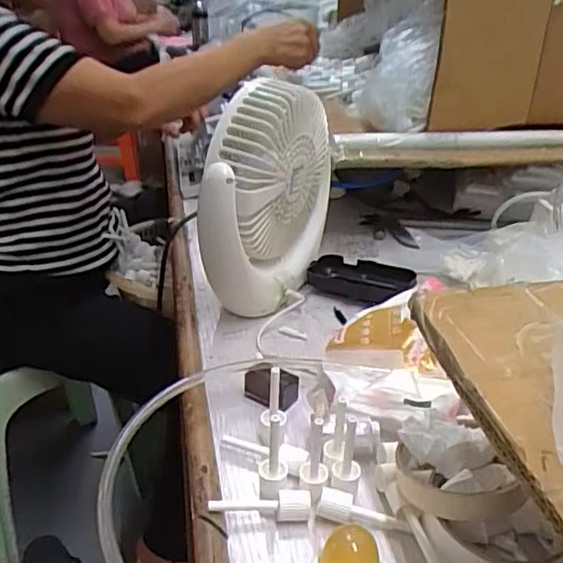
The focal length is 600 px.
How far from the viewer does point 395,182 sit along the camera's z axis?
880 millimetres

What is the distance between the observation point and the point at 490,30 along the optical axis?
67.4 centimetres

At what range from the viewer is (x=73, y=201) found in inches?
36.41

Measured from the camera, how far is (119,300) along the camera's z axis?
1.00m

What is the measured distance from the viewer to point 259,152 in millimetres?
514

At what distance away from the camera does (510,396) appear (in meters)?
0.28

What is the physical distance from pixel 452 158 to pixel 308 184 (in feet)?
0.66

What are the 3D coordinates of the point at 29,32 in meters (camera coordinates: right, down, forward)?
(-0.301, -0.297, 0.712)

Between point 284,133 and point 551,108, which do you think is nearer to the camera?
point 284,133

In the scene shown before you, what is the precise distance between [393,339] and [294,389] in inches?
3.58

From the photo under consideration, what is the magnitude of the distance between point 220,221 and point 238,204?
0.04 meters

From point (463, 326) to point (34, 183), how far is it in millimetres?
724

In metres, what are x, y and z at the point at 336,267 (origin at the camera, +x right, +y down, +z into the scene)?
(0.061, -0.015, 0.654)

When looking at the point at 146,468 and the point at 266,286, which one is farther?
the point at 146,468

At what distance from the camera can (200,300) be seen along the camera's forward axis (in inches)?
24.49

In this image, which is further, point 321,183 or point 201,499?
point 321,183

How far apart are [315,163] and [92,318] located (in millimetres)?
506

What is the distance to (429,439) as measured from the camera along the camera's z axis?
1.242ft

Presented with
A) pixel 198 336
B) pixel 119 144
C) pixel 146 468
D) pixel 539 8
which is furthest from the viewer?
pixel 119 144

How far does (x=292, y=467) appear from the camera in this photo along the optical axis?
40.2 cm

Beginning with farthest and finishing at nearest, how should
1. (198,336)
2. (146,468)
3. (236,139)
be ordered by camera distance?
(146,468), (198,336), (236,139)

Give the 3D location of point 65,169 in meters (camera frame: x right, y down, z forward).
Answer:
(-0.325, -0.168, 0.895)

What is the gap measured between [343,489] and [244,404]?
4.88 inches
